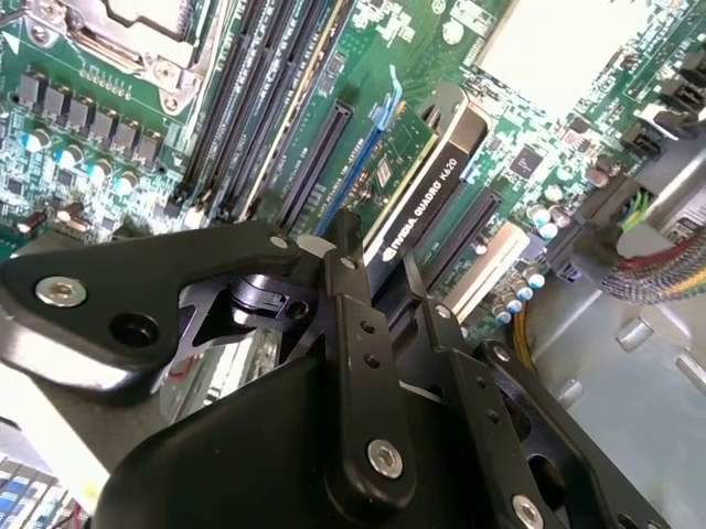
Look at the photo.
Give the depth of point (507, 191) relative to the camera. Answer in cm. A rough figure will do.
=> Around 21 cm.
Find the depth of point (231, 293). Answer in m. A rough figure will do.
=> 0.10 m from the camera.
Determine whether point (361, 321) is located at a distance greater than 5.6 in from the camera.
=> No.
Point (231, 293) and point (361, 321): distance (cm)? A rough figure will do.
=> Best guess: 3 cm.
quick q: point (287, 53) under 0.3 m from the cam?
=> Yes.
